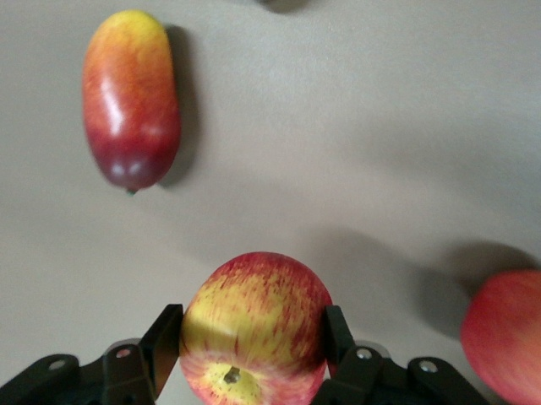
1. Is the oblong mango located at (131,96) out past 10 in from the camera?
No
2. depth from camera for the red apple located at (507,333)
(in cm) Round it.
17 cm
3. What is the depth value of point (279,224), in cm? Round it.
25 cm
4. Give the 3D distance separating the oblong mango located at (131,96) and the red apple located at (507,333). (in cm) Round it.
25 cm
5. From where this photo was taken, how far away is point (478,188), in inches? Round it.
8 in
